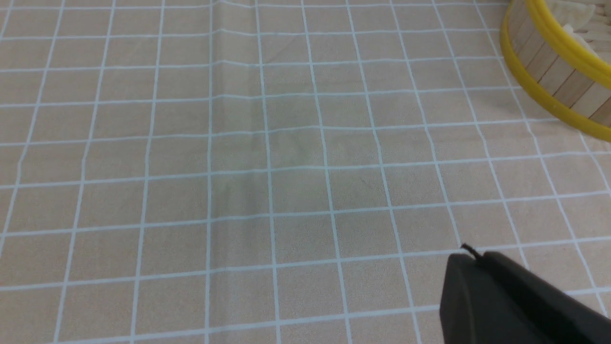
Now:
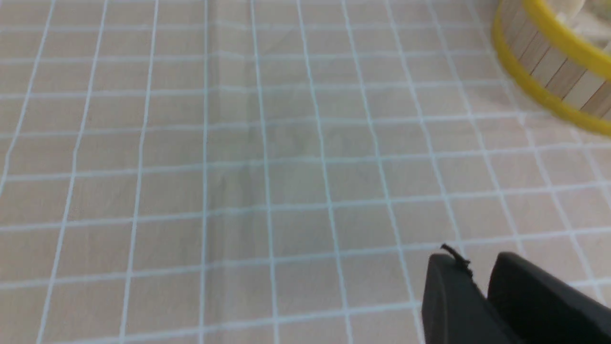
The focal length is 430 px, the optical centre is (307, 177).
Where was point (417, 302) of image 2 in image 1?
[418, 306]
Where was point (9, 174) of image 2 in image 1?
[22, 181]
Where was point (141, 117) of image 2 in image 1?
[148, 125]
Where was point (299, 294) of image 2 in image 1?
[299, 301]
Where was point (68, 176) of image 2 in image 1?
[78, 183]
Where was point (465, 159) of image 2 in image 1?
[469, 167]
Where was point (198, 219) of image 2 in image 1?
[203, 226]
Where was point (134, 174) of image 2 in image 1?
[141, 182]
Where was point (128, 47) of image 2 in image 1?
[136, 55]
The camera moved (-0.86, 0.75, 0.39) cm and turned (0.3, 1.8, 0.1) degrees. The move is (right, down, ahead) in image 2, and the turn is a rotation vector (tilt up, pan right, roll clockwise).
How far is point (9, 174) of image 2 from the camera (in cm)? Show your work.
Same point in image 1: (22, 181)
Lens distortion: small
Corrected for the turn = (22, 181) rotated by (-0.3, -1.8, -0.1) degrees = (2, 184)
Parallax in y = 184 - 174 = 10 px
Pixels from centre = 184 - 177 = 7 px
Depth = (focal length * move down - pixels from centre * move ahead) / parallax = (430 * 0.75 - 7 * 0.39) / 10 = (322.5 - 2.73) / 10 = 319.77 / 10 = 32.0 cm
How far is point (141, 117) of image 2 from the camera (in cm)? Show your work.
Same point in image 1: (148, 125)
Lens distortion: small
Corrected for the turn = (148, 125) rotated by (-0.3, -1.8, -0.1) degrees = (132, 127)
Parallax in y = 127 - 117 = 10 px
Pixels from centre = 127 - 177 = -50 px
Depth = (focal length * move down - pixels from centre * move ahead) / parallax = (430 * 0.75 - (-50) * 0.39) / 10 = (322.5 - (-19.5)) / 10 = 342 / 10 = 34.2 cm
